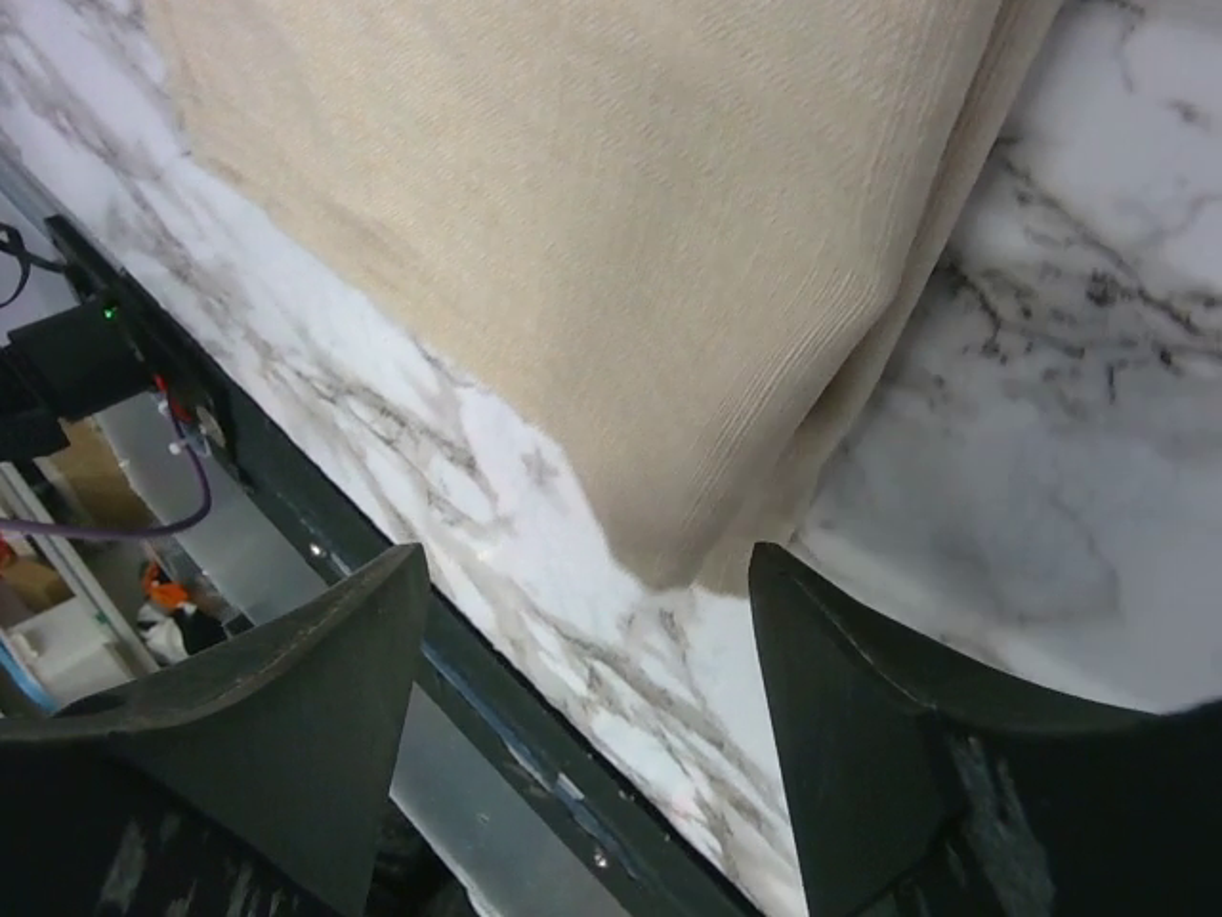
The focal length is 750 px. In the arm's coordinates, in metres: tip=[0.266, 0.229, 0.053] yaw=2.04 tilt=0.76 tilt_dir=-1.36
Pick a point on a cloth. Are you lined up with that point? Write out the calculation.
Cloth: pixel (663, 218)
Where the gripper would land if it went straight down: (649, 510)
Error right in the image ≈ -0.013 m
Error up in the image ≈ 0.055 m
Image right, in the arm's axes = (cos(yaw), sin(yaw)) = (cos(2.04), sin(2.04)) = (-0.452, 0.892)
Image up, in the arm's axes = (-sin(yaw), cos(yaw)) = (-0.892, -0.452)
Move = error right × image right + error up × image up = -0.013 × (-0.452, 0.892) + 0.055 × (-0.892, -0.452) = (-0.043, -0.036) m
New position = tip + move = (0.266, 0.229) + (-0.043, -0.036) = (0.223, 0.193) m
Length of the move = √((-0.043)² + (-0.036)²) = 0.056 m
Lined up (within 0.02 m)? 0.056 ≥ 0.02, so no
